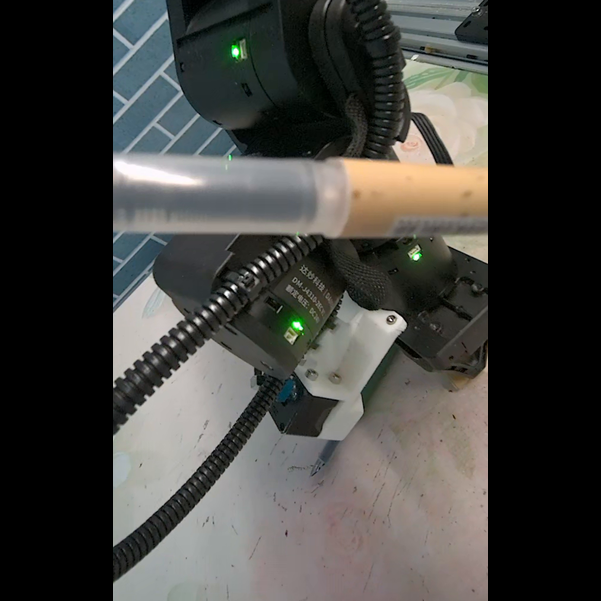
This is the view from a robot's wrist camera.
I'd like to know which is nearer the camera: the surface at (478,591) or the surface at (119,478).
The surface at (478,591)
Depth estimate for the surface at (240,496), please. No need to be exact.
41 cm
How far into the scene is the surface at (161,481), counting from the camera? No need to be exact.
46 cm
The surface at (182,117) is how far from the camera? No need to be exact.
56 cm
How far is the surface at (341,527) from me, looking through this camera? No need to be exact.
35 cm
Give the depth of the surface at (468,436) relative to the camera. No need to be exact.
32 cm
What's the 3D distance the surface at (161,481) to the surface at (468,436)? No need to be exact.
30 cm
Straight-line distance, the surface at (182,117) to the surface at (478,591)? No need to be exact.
59 cm
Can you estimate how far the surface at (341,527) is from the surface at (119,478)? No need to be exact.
27 cm
